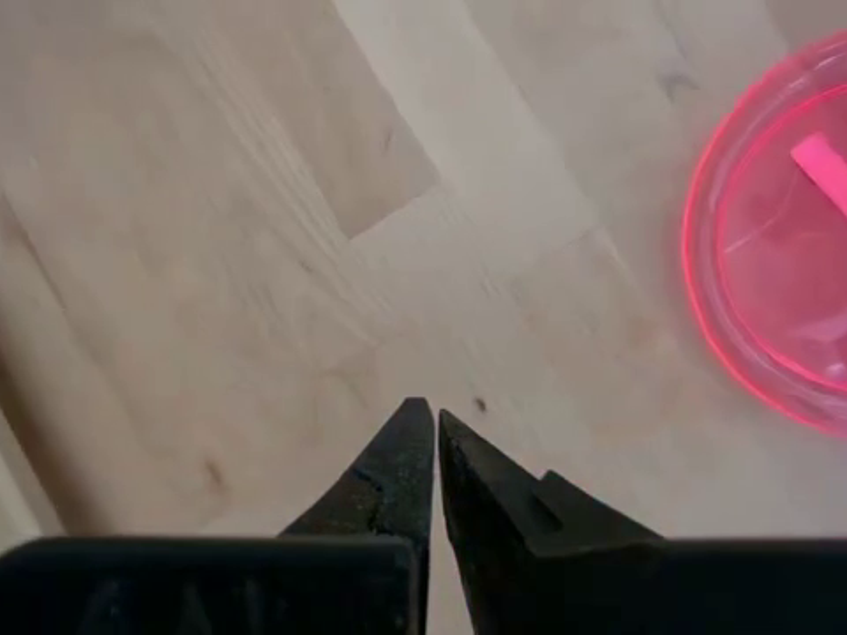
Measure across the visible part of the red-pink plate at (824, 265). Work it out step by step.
Real size ≈ 14.4 cm
Edge pixels: (805, 50), (805, 422)
Apparent size = 422 - 50 = 372 px
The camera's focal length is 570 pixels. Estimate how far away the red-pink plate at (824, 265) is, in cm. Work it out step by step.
Depth = focal length × real size / apparent size = 570 × 14.4 / 372 = 22.1 cm
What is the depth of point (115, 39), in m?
0.270
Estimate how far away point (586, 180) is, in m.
0.235
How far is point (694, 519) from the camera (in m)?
0.234
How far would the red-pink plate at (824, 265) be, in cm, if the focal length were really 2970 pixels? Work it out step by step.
Depth = focal length × real size / apparent size = 2970 × 14.4 / 372 = 115.0 cm
